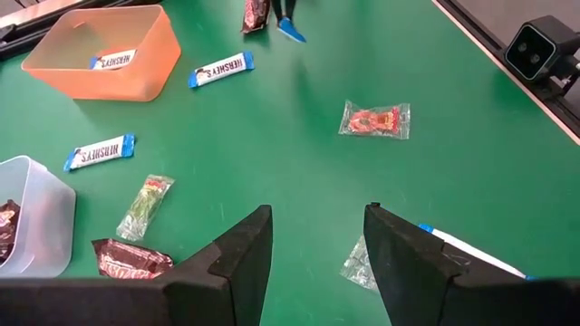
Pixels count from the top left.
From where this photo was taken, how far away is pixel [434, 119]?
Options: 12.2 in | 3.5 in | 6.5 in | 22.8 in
12.2 in
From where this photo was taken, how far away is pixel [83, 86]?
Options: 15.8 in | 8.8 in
15.8 in
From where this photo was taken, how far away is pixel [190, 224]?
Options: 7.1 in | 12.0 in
12.0 in
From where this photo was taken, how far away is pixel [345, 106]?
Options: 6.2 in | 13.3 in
13.3 in
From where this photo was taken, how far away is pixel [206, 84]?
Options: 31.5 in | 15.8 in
15.8 in
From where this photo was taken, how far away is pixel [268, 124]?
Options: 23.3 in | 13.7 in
13.7 in
